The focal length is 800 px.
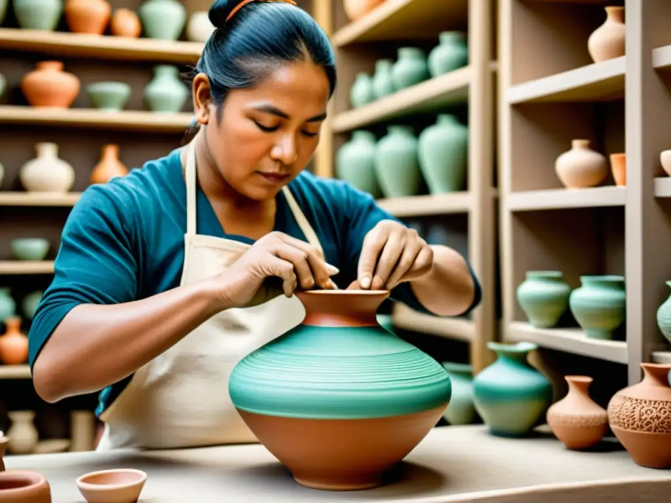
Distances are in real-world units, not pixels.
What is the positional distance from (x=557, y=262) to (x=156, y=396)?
1318 mm

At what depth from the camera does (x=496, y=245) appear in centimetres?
288

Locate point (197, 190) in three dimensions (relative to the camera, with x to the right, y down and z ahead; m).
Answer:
(-0.33, -0.15, 1.91)

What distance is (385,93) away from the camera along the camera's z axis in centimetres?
372

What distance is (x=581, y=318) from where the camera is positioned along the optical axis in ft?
6.90

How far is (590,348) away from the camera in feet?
6.76

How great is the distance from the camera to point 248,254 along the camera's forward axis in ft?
4.91

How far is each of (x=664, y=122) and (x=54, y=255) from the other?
359cm

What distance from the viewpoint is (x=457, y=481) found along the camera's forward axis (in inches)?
57.8

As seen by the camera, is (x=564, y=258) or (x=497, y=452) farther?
(x=564, y=258)

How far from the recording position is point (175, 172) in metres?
1.91

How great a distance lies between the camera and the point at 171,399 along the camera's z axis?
1825mm

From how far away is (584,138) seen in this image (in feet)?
8.29

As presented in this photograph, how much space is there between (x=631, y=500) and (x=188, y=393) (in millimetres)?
954

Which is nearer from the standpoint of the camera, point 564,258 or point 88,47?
point 564,258

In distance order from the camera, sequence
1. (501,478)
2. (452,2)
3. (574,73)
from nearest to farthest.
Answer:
(501,478), (574,73), (452,2)

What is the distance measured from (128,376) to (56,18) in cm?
309

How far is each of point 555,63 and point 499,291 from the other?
2.88 feet

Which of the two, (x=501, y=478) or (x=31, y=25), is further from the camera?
(x=31, y=25)

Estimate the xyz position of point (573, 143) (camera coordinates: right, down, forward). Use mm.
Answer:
(691, -313, 2336)

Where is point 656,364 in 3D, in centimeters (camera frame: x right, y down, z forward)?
(67, 24, 167)

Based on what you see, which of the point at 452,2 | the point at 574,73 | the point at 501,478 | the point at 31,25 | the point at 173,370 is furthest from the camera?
the point at 31,25

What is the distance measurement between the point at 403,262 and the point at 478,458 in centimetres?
44
